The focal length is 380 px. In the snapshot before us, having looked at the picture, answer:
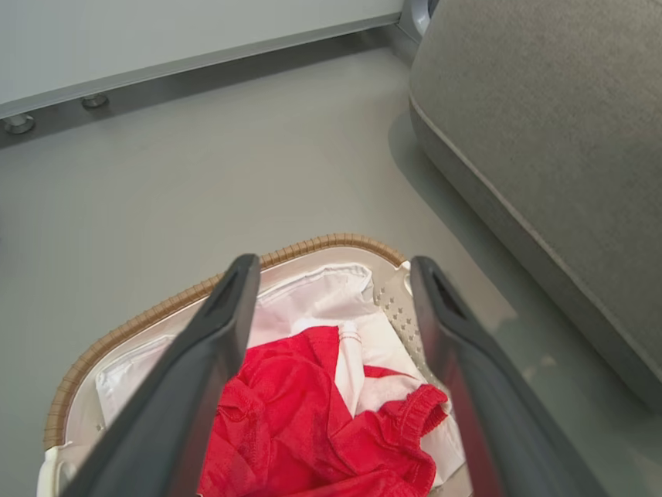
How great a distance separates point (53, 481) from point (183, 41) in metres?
0.529

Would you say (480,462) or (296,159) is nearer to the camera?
(480,462)

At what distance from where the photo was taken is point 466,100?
41.9 cm

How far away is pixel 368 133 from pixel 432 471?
0.493m

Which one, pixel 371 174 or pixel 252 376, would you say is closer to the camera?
pixel 252 376

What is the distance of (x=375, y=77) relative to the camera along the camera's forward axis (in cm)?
69.7

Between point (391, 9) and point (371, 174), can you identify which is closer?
point (371, 174)

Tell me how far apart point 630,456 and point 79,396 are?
560 millimetres

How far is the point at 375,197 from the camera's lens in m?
0.555

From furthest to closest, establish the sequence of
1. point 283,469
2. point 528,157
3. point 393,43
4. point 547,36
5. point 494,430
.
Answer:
point 393,43
point 528,157
point 547,36
point 283,469
point 494,430

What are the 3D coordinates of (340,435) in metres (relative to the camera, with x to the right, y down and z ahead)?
(0.007, 0.143, 0.286)

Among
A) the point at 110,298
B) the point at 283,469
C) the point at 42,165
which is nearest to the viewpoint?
the point at 283,469

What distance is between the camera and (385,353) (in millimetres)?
363

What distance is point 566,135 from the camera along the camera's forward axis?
33.9 cm

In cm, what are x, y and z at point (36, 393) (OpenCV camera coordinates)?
(-30.2, 14.9, 36.9)

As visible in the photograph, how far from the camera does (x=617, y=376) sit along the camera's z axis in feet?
1.531

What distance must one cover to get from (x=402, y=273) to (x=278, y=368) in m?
0.140

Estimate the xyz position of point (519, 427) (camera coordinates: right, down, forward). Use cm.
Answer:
(3.1, 2.9, 6.1)

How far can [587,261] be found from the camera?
1.214 feet

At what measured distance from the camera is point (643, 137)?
11.48 inches

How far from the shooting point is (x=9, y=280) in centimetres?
42.1

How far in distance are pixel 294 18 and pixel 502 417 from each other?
0.655 m

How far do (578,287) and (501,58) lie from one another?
0.813 feet
